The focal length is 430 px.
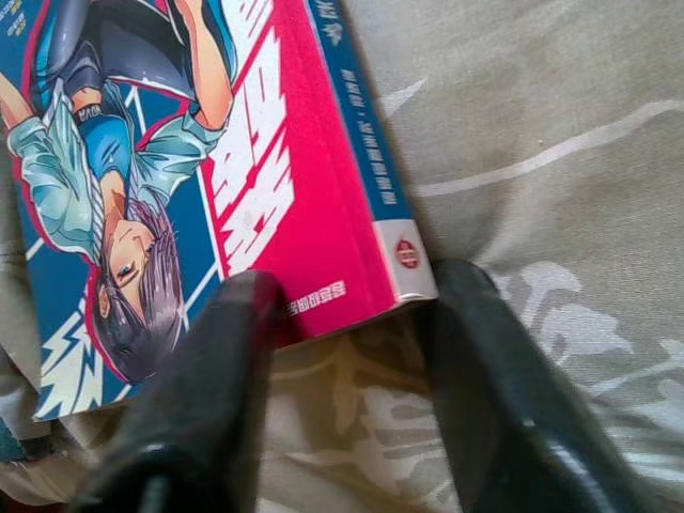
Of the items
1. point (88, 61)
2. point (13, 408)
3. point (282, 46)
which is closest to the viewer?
point (282, 46)

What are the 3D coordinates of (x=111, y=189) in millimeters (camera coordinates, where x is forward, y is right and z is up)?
(139, -74, 21)

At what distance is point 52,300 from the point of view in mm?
156

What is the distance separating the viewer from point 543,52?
0.07 metres

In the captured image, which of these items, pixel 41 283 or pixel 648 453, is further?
pixel 41 283

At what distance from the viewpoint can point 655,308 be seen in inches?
2.64

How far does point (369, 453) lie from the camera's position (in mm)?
103

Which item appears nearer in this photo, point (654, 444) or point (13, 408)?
point (654, 444)

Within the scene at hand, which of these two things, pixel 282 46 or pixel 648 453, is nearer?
pixel 648 453

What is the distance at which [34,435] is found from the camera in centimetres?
17.6

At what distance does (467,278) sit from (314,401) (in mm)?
51

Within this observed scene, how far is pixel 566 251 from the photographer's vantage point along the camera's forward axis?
73 mm

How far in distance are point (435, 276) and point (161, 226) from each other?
0.08 meters

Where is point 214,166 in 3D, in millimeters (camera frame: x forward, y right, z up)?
(111, -32, 23)

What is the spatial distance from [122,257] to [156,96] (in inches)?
2.01

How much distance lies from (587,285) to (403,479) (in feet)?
0.20

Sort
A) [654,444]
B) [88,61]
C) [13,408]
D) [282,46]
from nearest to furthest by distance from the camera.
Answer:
[654,444]
[282,46]
[88,61]
[13,408]

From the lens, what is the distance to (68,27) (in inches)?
6.04

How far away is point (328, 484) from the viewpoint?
0.11 m

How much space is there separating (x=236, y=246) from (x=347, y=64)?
5.0 cm

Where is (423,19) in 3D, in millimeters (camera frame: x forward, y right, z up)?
(84, 17, 46)

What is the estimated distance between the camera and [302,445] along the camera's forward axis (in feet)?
0.37

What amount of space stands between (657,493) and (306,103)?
0.10 m
